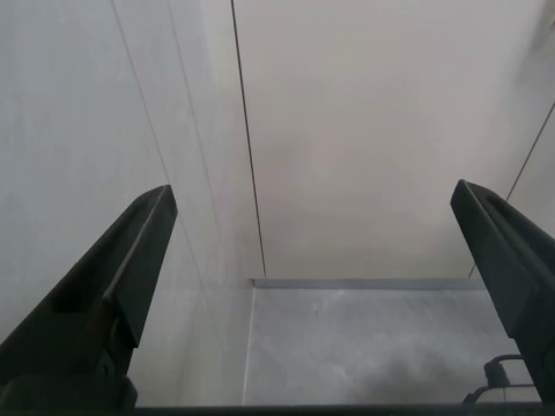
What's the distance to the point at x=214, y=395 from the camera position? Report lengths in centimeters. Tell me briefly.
51.7 cm from the camera.
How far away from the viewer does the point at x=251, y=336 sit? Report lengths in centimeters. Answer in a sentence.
That's 75.5 cm.
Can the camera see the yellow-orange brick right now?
Nope.
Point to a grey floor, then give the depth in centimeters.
x=383, y=346, 72.7 cm
